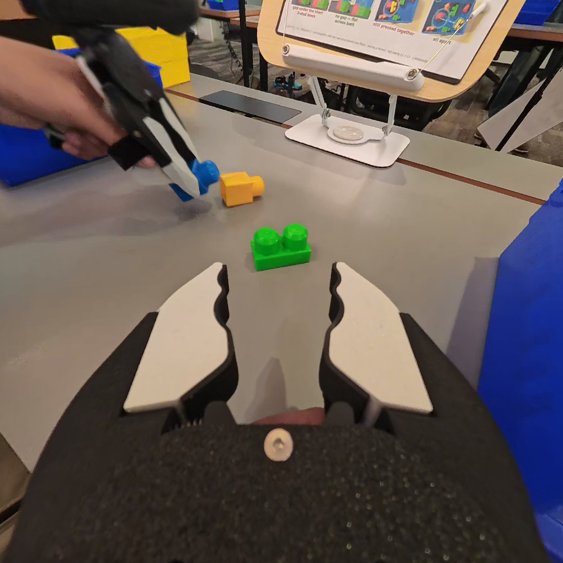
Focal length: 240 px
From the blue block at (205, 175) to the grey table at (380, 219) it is 24 centimeters.
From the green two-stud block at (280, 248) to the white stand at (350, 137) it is 35 centimeters.
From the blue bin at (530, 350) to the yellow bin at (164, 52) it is 89 centimeters.
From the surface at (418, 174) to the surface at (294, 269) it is 32 centimeters.
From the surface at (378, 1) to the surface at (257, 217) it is 32 centimeters.
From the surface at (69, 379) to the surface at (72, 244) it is 17 centimeters.
